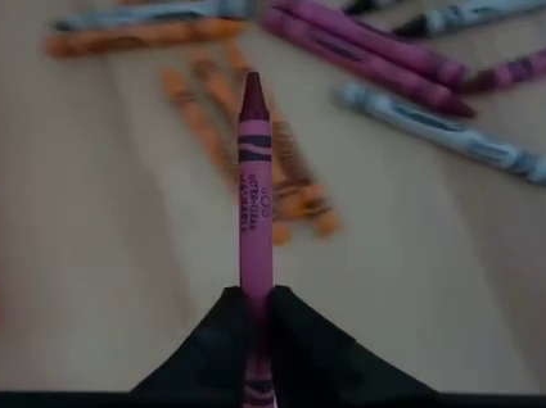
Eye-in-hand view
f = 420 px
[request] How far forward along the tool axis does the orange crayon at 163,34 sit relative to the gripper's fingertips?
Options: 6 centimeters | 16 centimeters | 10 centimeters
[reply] 10 centimeters
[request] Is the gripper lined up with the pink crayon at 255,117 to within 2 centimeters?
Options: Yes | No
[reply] No
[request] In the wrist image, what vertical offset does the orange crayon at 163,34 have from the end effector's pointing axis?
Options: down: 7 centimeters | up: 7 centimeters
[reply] up: 7 centimeters
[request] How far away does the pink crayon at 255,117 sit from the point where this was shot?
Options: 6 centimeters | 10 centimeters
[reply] 10 centimeters
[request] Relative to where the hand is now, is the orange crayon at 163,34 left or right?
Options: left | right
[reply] left
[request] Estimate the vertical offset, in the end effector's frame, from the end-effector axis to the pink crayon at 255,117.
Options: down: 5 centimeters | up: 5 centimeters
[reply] up: 5 centimeters
